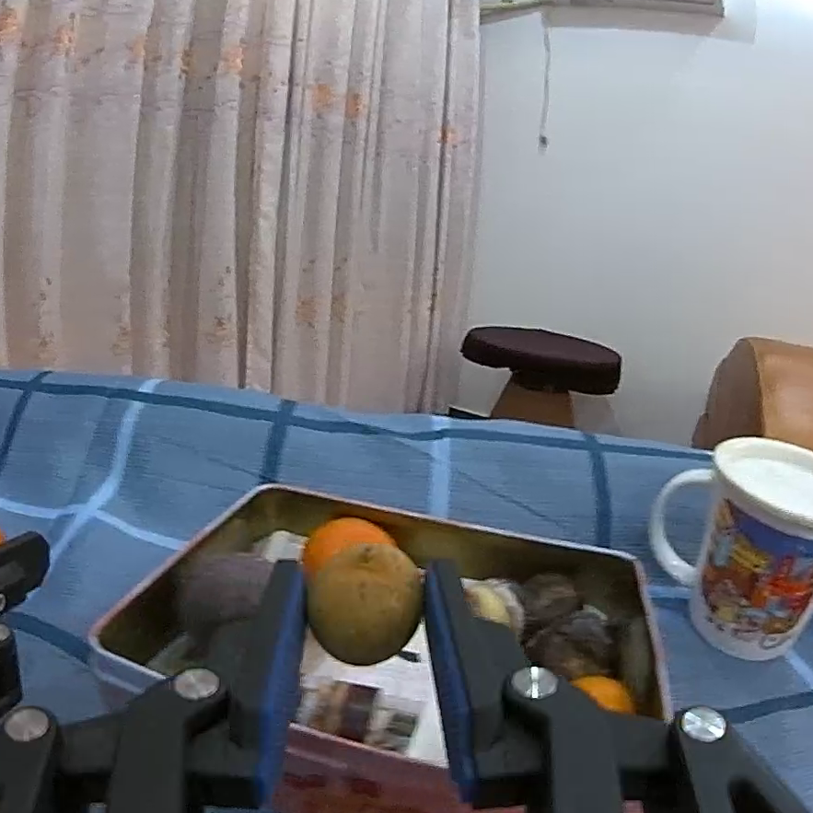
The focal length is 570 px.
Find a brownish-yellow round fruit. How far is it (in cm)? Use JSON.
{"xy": [364, 609], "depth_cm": 11.0}
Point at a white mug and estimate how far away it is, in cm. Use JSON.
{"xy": [788, 514], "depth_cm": 20.0}
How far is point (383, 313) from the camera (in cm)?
213.8
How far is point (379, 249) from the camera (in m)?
2.045
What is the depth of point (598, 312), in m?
2.299
